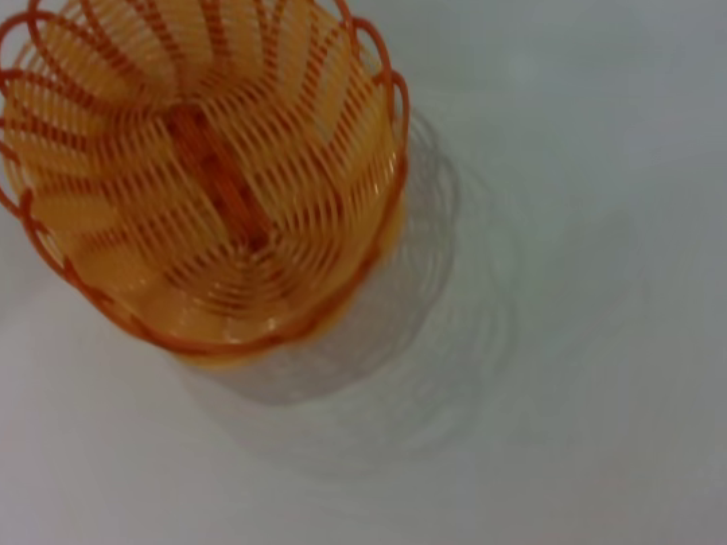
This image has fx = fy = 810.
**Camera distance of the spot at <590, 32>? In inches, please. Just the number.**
13.9

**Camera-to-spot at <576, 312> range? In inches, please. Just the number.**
11.3

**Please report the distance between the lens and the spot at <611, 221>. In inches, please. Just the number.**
12.0

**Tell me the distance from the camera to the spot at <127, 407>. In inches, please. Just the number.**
11.3

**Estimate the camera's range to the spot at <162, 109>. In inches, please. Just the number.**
12.8

